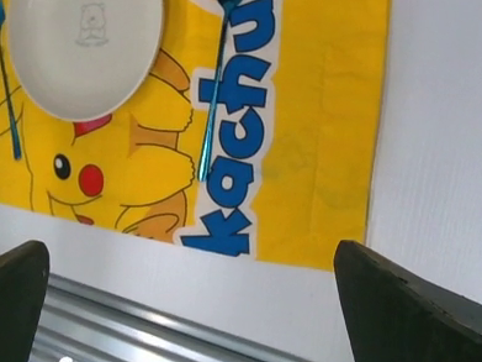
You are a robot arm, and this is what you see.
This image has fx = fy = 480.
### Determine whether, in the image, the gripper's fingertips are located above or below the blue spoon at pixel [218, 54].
below

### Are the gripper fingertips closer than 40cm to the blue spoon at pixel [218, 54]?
yes

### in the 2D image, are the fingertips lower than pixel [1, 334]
no

